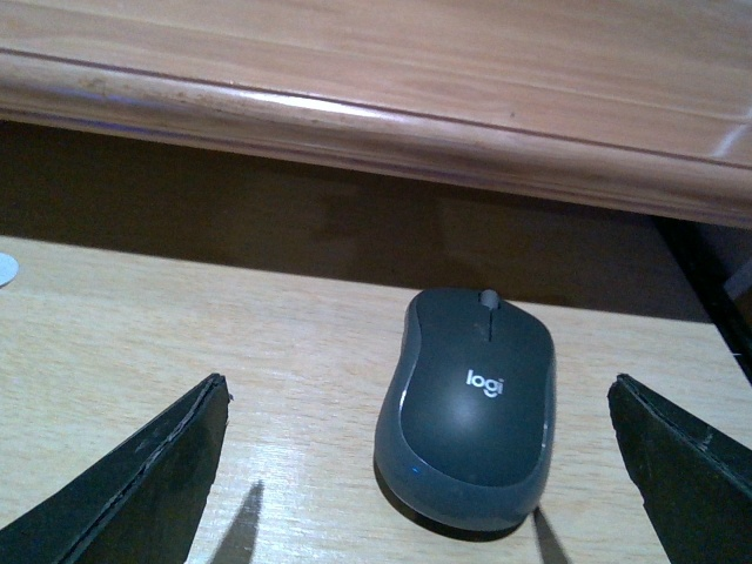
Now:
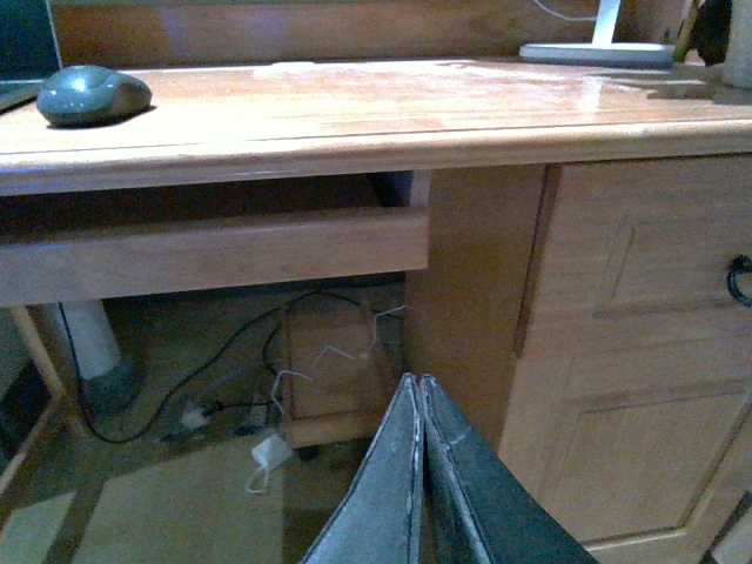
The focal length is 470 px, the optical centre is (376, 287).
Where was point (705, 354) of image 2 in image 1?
out of view
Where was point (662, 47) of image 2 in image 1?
out of view
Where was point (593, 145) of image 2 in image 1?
out of view
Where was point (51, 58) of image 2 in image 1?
out of view
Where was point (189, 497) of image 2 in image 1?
hidden
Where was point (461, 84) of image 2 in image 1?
out of view
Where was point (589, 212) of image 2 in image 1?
out of view
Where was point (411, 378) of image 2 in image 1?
on the gripper
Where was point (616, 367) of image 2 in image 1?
out of view
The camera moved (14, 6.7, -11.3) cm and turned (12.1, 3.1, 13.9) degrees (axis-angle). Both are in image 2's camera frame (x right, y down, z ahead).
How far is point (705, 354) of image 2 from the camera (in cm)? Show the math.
Same point in image 1: out of view, so can't triangulate
Estimated depth ≈ 48.9 cm
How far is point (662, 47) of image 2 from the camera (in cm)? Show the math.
Same point in image 1: out of view, so can't triangulate
Estimated depth ≈ 65.3 cm
